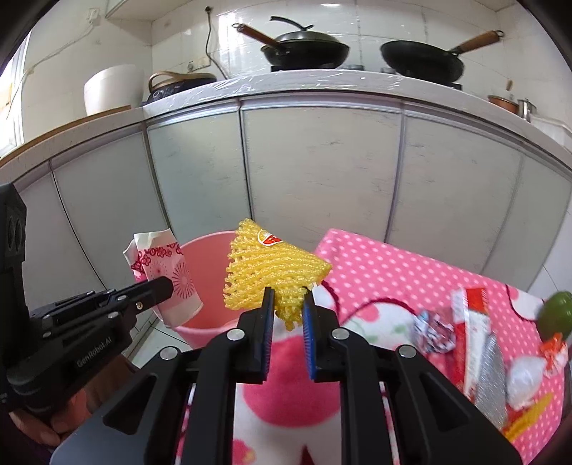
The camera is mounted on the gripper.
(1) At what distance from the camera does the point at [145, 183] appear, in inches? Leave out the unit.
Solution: 24.8
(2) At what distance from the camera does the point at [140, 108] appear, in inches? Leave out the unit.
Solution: 19.8
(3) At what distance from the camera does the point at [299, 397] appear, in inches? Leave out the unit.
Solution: 6.5
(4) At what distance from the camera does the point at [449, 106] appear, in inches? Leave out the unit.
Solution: 12.7
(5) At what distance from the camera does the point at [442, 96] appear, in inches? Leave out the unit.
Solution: 12.4
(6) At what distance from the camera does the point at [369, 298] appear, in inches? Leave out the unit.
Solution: 10.3
